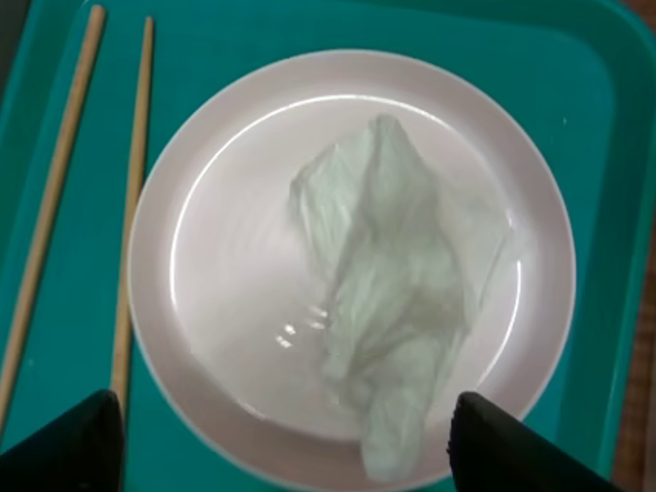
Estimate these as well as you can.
> In the direction the gripper is pointing, how far off is the white plate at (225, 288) (inches)? Leave out the unit.
4.8
> How far does the hand need to go straight ahead to be even with the white tissue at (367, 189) (inches)? Leave out the unit.
5.4
> From the jaws, how far left or right is the white plate (inches)?
left 1.1
> how far left or right do the fingers have to go to be in line with the white tissue
Report lengths in inches.
right 1.4
